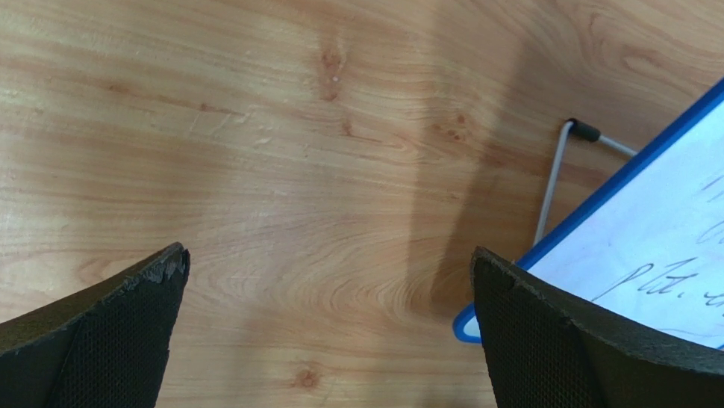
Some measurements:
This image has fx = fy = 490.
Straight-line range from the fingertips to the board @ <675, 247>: 22.1 cm.
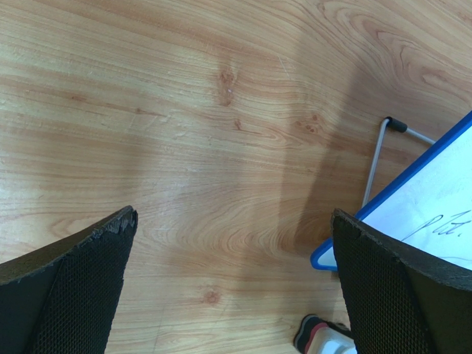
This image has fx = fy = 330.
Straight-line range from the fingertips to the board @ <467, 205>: 23.4 cm.
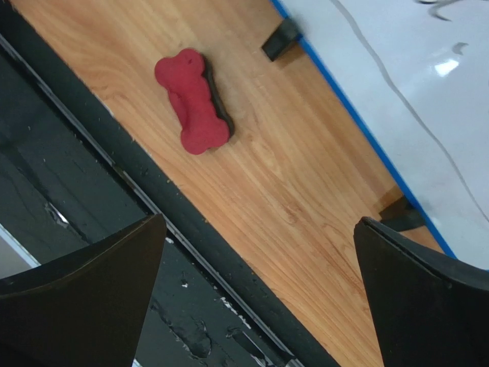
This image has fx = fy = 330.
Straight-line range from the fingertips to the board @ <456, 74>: 13.1 cm.
